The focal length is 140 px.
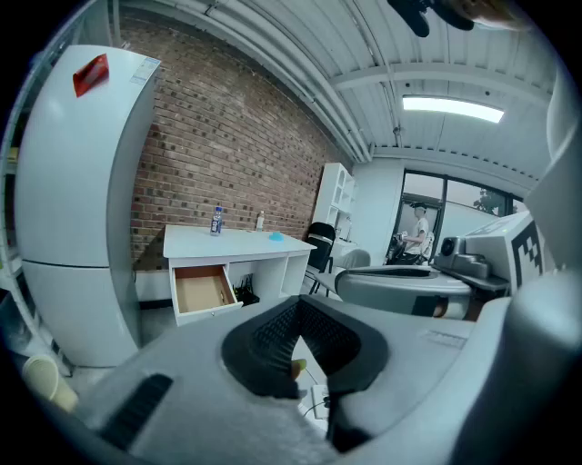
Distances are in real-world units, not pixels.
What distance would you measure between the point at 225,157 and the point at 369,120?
2281mm

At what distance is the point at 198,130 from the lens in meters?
0.775

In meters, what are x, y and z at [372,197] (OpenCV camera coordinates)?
(1.612, -0.709, 2.566)

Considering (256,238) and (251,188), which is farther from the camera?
(251,188)

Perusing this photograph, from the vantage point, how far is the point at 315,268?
72.38 inches

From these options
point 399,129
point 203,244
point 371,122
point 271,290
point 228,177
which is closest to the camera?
point 203,244

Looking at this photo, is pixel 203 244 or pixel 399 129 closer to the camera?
pixel 203 244

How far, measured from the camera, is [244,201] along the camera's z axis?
4.121 ft

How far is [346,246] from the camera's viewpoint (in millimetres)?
1810

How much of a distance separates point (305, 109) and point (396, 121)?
1389mm

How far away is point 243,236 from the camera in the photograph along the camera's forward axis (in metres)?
1.087

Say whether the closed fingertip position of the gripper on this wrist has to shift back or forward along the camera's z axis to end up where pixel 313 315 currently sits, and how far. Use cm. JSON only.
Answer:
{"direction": "back", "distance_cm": 2.3}

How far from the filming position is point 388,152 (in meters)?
2.218

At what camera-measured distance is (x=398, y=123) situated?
144.1 centimetres

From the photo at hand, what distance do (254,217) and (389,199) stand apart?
2572 mm

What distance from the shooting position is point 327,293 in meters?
1.615

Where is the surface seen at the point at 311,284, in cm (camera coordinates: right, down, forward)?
(25.8, 79.5, 196.4)

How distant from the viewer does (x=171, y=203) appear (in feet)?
2.637

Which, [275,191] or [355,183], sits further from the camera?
[355,183]

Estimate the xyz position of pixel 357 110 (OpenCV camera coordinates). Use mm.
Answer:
(968, -1855, 1566)

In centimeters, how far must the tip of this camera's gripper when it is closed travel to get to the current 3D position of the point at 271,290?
123.3

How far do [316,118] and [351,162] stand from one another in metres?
1.494

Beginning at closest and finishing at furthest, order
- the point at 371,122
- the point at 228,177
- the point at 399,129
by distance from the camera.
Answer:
the point at 228,177 → the point at 399,129 → the point at 371,122

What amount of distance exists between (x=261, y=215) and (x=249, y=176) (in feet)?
1.353

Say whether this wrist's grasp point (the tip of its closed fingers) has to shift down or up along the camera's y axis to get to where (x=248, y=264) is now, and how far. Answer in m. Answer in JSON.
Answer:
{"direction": "down", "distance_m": 0.287}

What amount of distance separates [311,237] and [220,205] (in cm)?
131.8

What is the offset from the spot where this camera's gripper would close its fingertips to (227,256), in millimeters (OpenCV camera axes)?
(-351, 75, 552)
